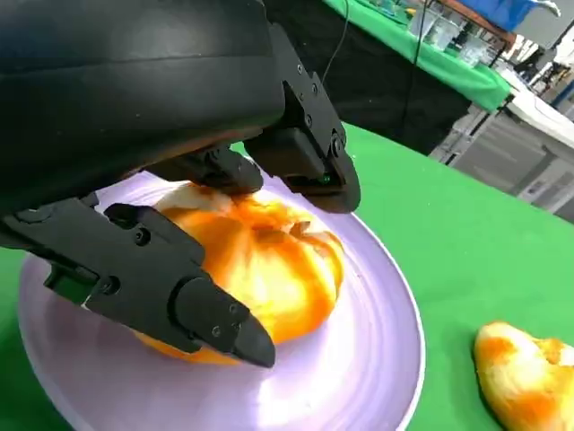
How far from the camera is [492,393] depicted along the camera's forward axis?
0.652 ft

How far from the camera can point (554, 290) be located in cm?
35.3

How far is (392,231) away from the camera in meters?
0.308

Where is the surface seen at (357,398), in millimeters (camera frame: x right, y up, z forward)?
(31, -87, 168)

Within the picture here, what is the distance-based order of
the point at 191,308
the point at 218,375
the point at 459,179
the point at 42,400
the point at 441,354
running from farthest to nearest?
the point at 459,179 > the point at 441,354 > the point at 218,375 > the point at 42,400 > the point at 191,308

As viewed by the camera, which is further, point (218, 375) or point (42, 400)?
point (218, 375)

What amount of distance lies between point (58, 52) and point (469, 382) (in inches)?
9.81

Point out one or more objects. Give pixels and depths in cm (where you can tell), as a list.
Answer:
- bread [279, 260]
- plate [377, 360]: 18.6 cm

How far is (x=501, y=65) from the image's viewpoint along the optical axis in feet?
3.523

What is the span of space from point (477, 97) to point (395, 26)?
0.862 feet

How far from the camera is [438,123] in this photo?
0.897 m

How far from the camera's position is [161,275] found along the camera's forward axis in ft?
0.309

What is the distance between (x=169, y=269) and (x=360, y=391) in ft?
0.403

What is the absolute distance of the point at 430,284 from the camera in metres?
0.272

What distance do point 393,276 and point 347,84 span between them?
2.369 feet

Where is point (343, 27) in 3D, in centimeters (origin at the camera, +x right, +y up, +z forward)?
(11.1, 41.3, 76.2)

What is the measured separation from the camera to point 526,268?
14.31 inches
